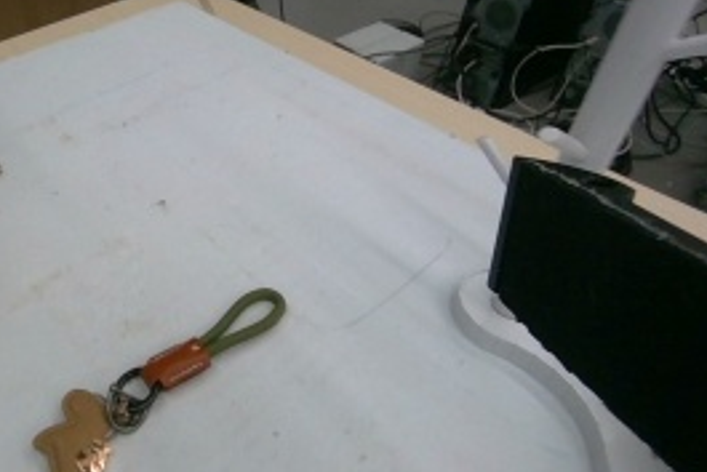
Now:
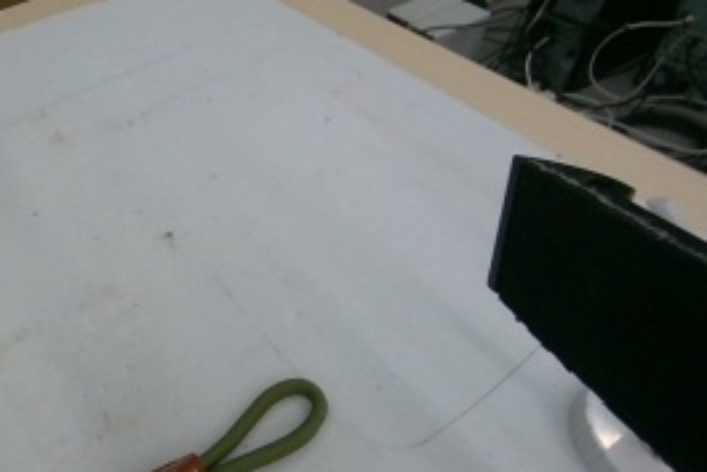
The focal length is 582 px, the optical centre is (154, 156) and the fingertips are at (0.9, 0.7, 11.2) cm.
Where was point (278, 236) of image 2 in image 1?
[245, 199]
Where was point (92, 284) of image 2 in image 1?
[106, 238]
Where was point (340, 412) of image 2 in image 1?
[294, 308]
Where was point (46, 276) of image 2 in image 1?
[70, 235]
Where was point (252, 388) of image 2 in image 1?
[231, 296]
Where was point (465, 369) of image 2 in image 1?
[382, 277]
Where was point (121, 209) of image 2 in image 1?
[123, 186]
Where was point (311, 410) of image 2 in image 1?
[274, 307]
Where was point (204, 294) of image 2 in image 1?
[192, 240]
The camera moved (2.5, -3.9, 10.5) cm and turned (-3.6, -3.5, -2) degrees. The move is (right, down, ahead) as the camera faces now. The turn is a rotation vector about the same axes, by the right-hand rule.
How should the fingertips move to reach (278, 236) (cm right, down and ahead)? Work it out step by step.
In image 1: (245, 199)
Lens distortion: small
Corrected for the turn = (245, 199) rotated by (3.6, 3.5, 2) degrees = (281, 166)
Disparity in y = 166 - 236 = -70 px
Pixels from centre = 166 - 156 = 10 px
Depth = (focal length * move down - pixels from centre * move ahead) / disparity = (582 * (-3.9) - 10 * 10.5) / (-70) = (-2269.8 - 105) / (-70) = -2374.8 / (-70) = 33.9 cm
Right of the camera = (x - centre x) * depth / focal length = (278 - 154) * 33.9 / 582 = 7.2 cm
Down from the camera = (y - centre y) * depth / focal length = (236 - 156) * 33.9 / 582 = 4.7 cm
From the fingertips = (right, down, depth) - fingertips = (7.2, 4.7, 33.9) - (0.9, 0.7, 11.2) = (6.3, 4.0, 22.7) cm
If I closed now, would that point be between the fingertips? no
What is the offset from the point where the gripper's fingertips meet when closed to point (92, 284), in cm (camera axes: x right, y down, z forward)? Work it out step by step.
In image 1: (106, 238)
Lens distortion: small
Corrected for the turn = (106, 238) rotated by (3.6, 3.5, 2) degrees = (140, 200)
Disparity in y = 200 - 284 = -84 px
Pixels from centre = 200 - 156 = 44 px
Depth = (focal length * move down - pixels from centre * move ahead) / disparity = (582 * (-3.9) - 44 * 10.5) / (-84) = (-2269.8 - 462) / (-84) = -2731.8 / (-84) = 32.5 cm
Right of the camera = (x - centre x) * depth / focal length = (92 - 154) * 32.5 / 582 = -3.5 cm
Down from the camera = (y - centre y) * depth / focal length = (284 - 156) * 32.5 / 582 = 7.1 cm
From the fingertips = (right, down, depth) - fingertips = (-3.5, 7.1, 32.5) - (0.9, 0.7, 11.2) = (-4.4, 6.4, 21.3) cm
If I closed now, would that point be between the fingertips? no
